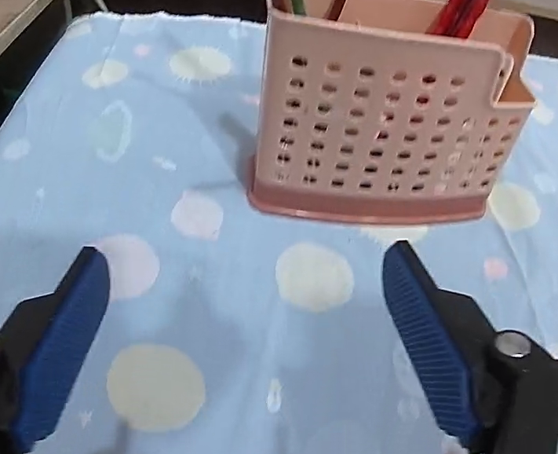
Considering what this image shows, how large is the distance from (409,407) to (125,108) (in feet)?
1.045

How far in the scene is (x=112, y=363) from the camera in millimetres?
257

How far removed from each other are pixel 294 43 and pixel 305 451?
21.8cm

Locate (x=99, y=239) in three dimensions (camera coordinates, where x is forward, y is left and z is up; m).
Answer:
(0.306, 0.118, -0.012)

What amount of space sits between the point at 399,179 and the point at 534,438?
26.9 centimetres

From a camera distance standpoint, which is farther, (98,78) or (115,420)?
(98,78)

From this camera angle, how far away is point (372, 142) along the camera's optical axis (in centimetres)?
29.2

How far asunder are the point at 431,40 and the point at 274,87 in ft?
0.307

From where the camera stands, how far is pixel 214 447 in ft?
0.774

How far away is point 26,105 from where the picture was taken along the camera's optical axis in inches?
15.12

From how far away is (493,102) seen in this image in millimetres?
274

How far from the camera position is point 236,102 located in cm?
41.3

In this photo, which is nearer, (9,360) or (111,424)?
(9,360)

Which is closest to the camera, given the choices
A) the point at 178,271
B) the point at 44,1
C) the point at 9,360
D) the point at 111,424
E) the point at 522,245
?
the point at 9,360

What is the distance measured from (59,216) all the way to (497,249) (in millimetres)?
315

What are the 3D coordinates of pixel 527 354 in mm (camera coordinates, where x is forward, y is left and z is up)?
(75, -43, -24)

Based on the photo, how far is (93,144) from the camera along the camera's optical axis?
0.359 m

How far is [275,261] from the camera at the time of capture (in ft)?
1.024

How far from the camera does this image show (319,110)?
27.9cm

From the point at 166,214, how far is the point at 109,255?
0.050m

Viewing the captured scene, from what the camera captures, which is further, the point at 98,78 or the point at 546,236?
the point at 98,78

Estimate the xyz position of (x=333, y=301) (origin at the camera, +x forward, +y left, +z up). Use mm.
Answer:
(299, -34, -47)

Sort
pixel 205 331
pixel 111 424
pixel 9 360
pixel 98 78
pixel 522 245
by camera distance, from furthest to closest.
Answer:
pixel 98 78 → pixel 522 245 → pixel 205 331 → pixel 111 424 → pixel 9 360
